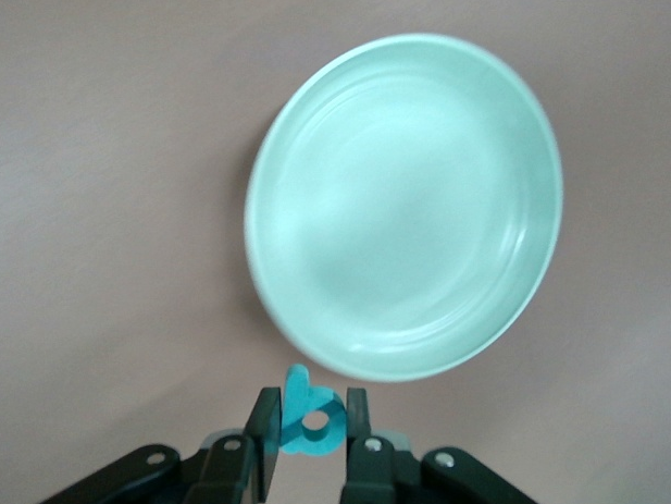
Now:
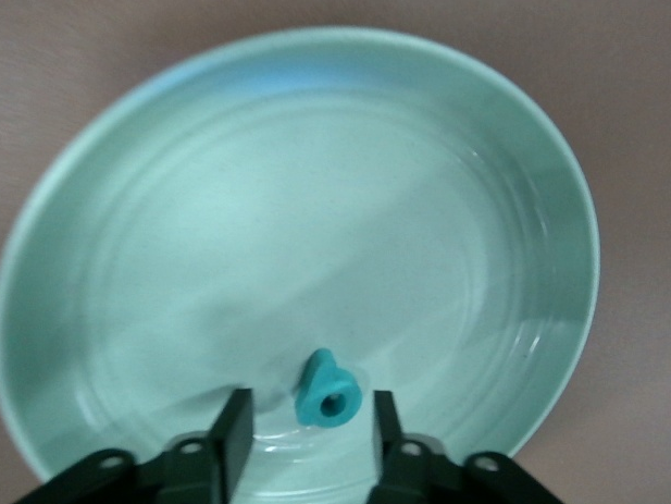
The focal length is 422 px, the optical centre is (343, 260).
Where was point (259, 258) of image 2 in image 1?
[367, 167]
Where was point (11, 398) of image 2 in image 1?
[253, 230]
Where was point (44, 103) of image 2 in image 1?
[263, 82]
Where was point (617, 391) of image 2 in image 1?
[595, 280]
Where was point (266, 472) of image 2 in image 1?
[370, 322]
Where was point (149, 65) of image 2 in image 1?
[314, 62]
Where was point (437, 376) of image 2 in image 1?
[473, 254]
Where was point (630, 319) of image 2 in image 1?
[593, 222]
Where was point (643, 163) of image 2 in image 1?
[579, 115]
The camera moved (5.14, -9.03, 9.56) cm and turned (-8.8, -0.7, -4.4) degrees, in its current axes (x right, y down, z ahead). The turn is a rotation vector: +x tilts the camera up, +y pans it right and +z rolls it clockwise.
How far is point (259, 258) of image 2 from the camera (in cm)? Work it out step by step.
Same point in image 1: (367, 167)
Lens distortion: small
Corrected for the turn = (367, 167) rotated by (8.8, 0.7, 4.4) degrees = (383, 99)
Shift in y = 99 - 258 = -159 px
Pixels from centre = 99 - 260 = -161 px
Depth = (focal length * move down - pixels from centre * move ahead) / shift = (422 * (-9.03) - (-161) * 9.56) / (-159) = (-3810.66 - (-1539.16)) / (-159) = -2271.5 / (-159) = 14.3 cm
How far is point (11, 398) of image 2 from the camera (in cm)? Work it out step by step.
Same point in image 1: (253, 230)
Lens distortion: small
Corrected for the turn = (253, 230) rotated by (8.8, 0.7, 4.4) degrees = (261, 157)
Shift in x = 261 - 11 = 250 px
Pixels from centre = 261 - 343 = -82 px
Depth = (focal length * move right - pixels from centre * move ahead) / shift = (422 * 5.14 - (-82) * 9.56) / 250 = (2169.08 - (-783.92)) / 250 = 2953 / 250 = 11.8 cm
